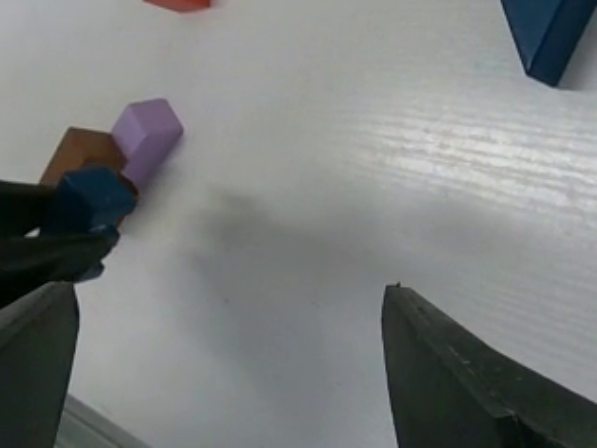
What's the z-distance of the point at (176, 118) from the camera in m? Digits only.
0.46
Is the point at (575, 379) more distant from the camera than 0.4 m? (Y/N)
N
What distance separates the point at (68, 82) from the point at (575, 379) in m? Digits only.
0.40
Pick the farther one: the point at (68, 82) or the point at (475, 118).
point at (68, 82)
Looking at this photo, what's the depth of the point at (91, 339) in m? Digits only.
0.51
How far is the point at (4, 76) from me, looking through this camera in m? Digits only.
0.60
